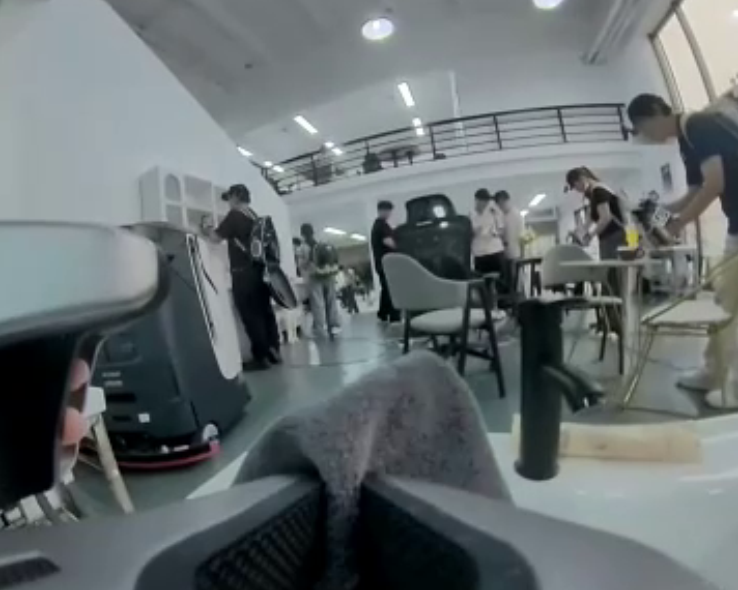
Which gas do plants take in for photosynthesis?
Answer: Carbon dioxide
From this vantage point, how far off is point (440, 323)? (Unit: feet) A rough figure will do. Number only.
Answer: 5
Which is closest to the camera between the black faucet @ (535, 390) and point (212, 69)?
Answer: black faucet @ (535, 390)
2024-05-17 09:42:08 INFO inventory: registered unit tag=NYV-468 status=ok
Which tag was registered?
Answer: NYV-468
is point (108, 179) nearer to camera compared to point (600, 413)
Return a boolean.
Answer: False
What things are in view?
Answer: A gripper holding a grey cloth, a black faucet, chairs, tables, a dark floor machine, a railing and several people are in view.
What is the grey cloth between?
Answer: The gripper's two jaws
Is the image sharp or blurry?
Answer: Blurry
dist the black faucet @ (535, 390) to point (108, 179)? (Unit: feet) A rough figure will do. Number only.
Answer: 10
